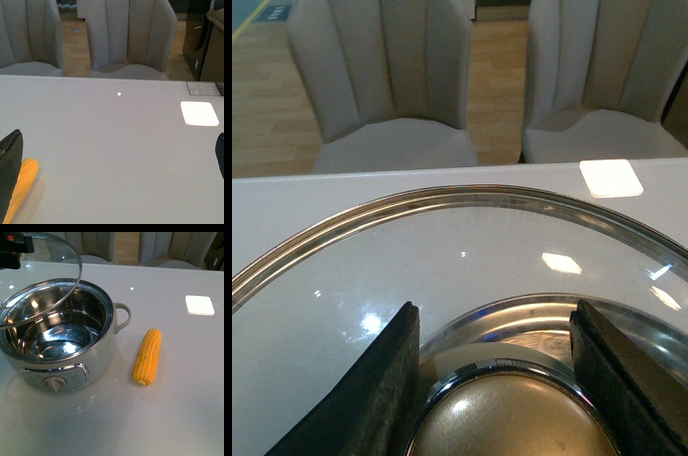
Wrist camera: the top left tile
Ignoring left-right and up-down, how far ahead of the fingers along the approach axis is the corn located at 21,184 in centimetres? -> About 20 cm, forward only.
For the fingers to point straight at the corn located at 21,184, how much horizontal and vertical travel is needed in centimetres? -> 15 cm to the left and 29 cm down, then it's aligned.
